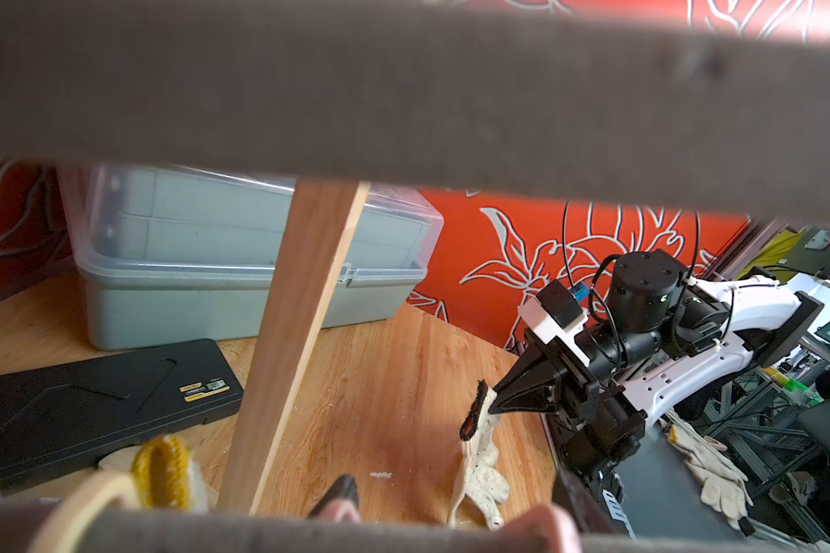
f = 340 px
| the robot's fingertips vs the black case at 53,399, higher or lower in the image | lower |
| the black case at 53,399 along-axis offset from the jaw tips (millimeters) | 147 |
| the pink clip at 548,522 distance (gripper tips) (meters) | 0.042 |
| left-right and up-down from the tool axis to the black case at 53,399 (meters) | 0.318 left / 0.105 down |
